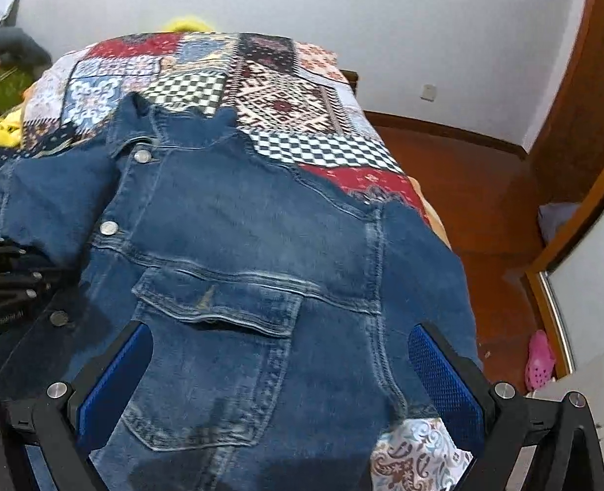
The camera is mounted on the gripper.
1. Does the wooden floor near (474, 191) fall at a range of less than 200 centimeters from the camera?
Yep
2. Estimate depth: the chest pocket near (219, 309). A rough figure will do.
Roughly 21 centimeters
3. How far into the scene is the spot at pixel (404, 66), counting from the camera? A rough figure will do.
Roughly 129 centimeters
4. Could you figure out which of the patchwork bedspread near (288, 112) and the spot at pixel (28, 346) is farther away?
The patchwork bedspread near (288, 112)
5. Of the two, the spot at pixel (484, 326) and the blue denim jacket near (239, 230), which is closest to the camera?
The blue denim jacket near (239, 230)
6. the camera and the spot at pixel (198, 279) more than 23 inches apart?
Nope
